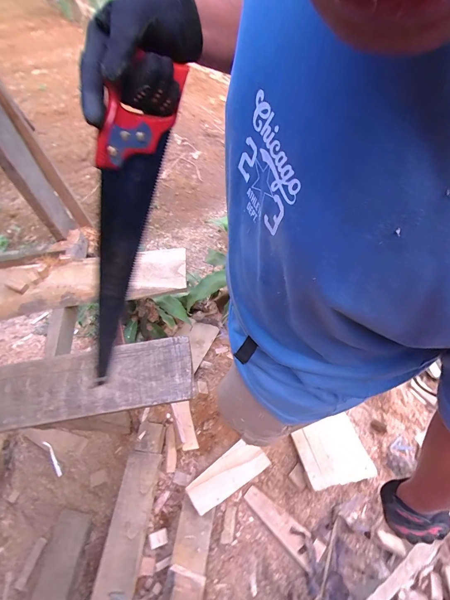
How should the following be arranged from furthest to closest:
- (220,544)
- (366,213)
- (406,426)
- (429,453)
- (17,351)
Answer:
(17,351) > (406,426) > (220,544) > (429,453) > (366,213)

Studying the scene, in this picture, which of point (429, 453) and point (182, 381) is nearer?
point (429, 453)

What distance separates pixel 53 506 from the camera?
1137mm

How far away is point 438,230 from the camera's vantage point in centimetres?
15.9

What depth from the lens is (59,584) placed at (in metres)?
0.99

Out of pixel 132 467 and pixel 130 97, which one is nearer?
pixel 130 97

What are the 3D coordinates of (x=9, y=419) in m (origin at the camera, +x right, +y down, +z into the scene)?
(-0.486, 0.268, 0.660)

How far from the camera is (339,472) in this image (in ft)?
3.60

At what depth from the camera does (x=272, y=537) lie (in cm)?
105.1

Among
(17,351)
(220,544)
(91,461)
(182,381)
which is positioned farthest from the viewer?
(17,351)

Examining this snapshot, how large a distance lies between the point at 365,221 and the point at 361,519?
1328 millimetres

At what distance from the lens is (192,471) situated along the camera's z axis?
1131 millimetres

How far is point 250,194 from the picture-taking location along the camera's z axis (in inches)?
11.80

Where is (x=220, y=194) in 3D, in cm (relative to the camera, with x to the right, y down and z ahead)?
(-4.1, -99.4, 277.2)

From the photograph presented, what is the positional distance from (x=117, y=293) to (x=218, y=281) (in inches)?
28.69

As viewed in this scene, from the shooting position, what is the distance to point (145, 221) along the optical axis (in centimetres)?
41.3

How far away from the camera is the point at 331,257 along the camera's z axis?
0.694 ft

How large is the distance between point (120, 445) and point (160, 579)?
17.81 inches

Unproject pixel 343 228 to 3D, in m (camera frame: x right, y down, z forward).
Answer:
(0.079, -0.048, 0.196)

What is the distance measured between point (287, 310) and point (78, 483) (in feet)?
4.20

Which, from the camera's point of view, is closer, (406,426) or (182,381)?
(182,381)

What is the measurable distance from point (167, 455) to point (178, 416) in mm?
147

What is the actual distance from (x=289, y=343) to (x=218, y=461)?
944 mm
